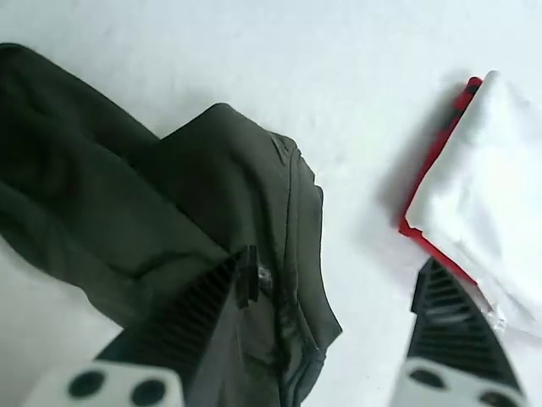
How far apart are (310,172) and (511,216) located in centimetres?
13.5

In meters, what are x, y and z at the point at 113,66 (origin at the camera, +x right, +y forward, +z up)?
(-0.114, 0.263, 0.094)

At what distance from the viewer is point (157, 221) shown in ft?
0.754

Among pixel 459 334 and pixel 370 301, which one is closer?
pixel 459 334

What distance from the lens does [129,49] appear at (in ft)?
0.875

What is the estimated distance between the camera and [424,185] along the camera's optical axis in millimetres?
253

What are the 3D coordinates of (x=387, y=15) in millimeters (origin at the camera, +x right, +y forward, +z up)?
(87, 309, 151)

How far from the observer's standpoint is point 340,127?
286 mm

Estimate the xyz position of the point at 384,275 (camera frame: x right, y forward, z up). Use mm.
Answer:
(76, 274, -52)

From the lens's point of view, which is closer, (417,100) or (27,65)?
(27,65)

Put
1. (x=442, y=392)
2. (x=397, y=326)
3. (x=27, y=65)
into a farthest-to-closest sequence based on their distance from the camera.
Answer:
(x=397, y=326)
(x=27, y=65)
(x=442, y=392)

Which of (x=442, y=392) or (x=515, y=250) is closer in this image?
(x=442, y=392)

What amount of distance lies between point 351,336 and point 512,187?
0.487 ft

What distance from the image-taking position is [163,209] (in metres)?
0.232

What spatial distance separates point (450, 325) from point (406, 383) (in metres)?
0.026

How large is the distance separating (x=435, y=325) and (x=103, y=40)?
0.898 ft

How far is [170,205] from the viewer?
234mm

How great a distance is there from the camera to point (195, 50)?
27.5cm

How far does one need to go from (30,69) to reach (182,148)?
0.102 meters

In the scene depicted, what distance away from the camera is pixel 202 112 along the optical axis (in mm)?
269

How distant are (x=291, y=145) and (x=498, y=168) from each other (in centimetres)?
14.0

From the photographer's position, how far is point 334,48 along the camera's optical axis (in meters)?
0.295

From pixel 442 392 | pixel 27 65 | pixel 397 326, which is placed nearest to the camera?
pixel 442 392
